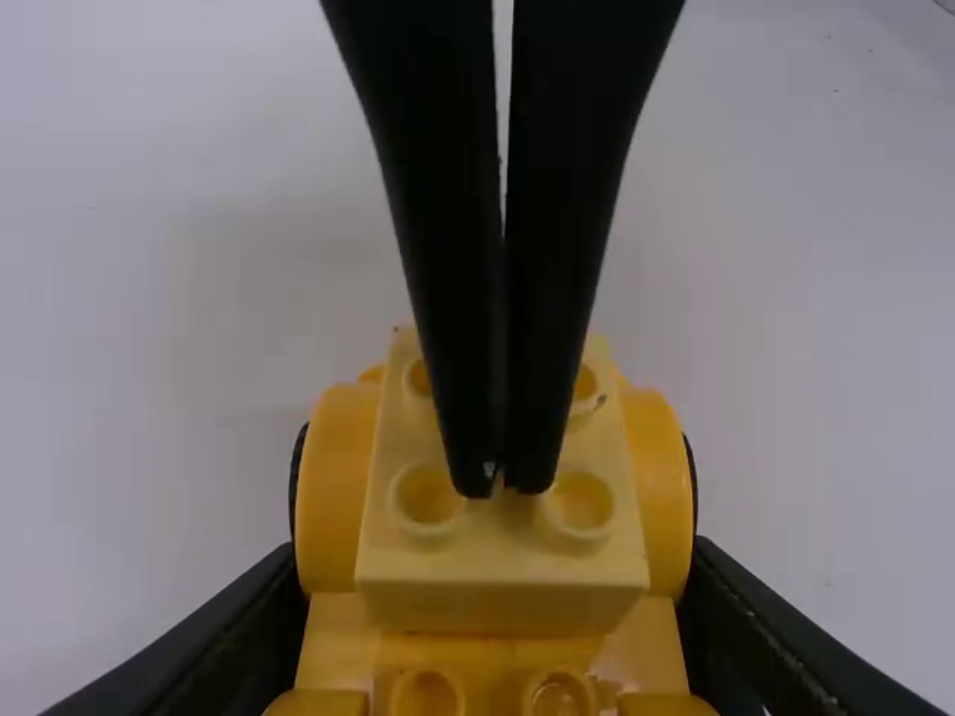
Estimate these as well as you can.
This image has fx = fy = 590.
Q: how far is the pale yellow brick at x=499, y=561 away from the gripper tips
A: The straight-line distance between the gripper tips and the pale yellow brick at x=499, y=561 is 3.8 cm.
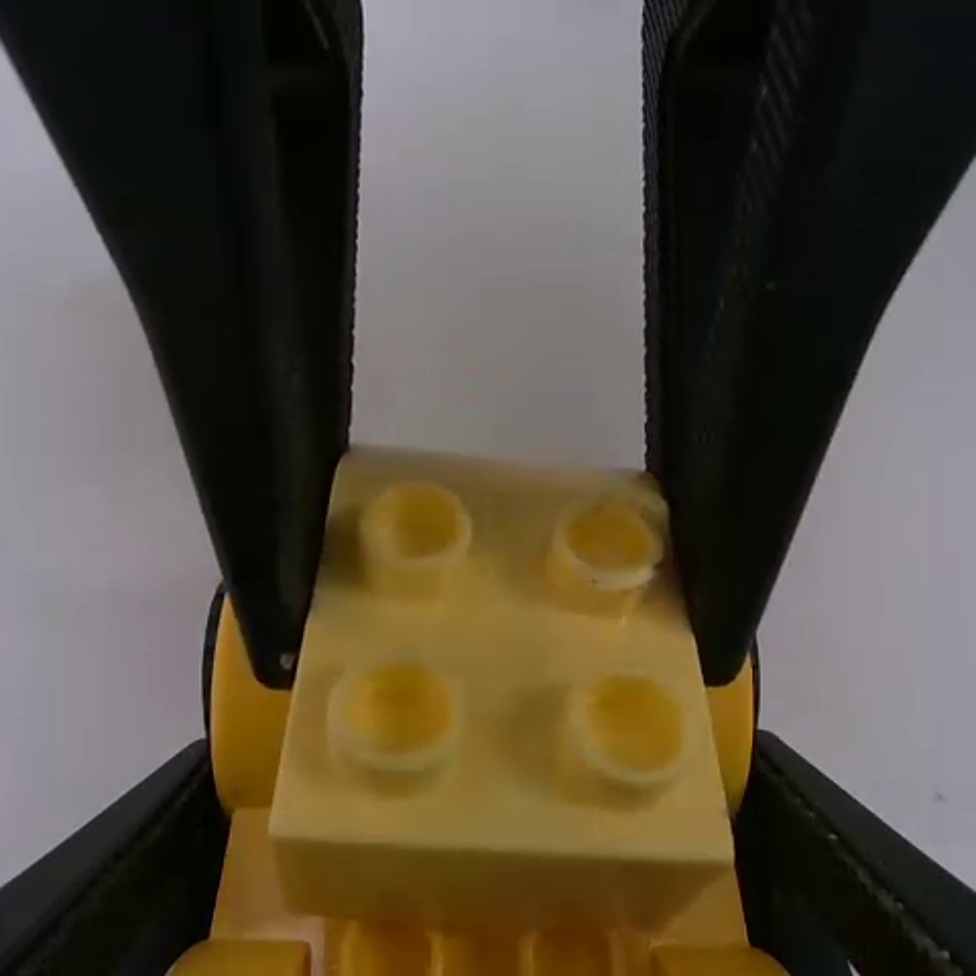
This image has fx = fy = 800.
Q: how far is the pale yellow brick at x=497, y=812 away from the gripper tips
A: The straight-line distance between the gripper tips and the pale yellow brick at x=497, y=812 is 3.5 cm.
